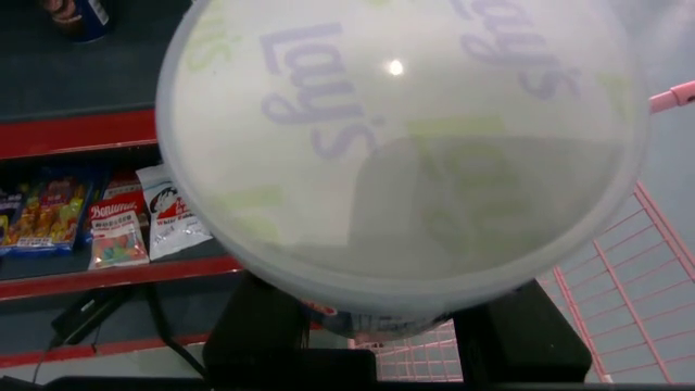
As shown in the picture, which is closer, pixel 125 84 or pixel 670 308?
pixel 125 84

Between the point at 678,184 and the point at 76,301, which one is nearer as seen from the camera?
the point at 76,301

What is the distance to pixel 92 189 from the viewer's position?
0.851 meters

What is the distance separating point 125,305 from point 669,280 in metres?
1.805

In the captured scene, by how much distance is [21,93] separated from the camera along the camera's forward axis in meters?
0.450

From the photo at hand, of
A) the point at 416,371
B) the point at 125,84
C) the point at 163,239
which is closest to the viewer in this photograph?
the point at 125,84

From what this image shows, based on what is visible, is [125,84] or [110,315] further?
[110,315]

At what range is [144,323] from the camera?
1.108 meters

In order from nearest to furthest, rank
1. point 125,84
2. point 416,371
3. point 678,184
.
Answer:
1. point 125,84
2. point 416,371
3. point 678,184

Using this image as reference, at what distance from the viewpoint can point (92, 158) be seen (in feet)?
2.890

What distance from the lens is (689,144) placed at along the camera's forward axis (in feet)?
4.931

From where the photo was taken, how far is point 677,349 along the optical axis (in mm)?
1104

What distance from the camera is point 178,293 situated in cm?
114.1

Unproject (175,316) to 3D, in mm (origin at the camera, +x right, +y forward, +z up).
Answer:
(-525, 1110, -373)

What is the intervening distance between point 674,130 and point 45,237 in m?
2.273

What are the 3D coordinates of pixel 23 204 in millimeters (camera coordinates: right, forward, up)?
(-743, 828, -17)

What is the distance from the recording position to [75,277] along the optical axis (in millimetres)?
773

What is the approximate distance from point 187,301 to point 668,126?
2.080 m

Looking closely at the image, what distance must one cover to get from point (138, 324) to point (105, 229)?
1.551 ft

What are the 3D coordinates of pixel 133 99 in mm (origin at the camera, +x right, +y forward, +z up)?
(-251, 424, 117)

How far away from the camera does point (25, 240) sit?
2.570 feet

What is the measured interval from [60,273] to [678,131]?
2257 mm

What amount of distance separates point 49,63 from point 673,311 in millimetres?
1694
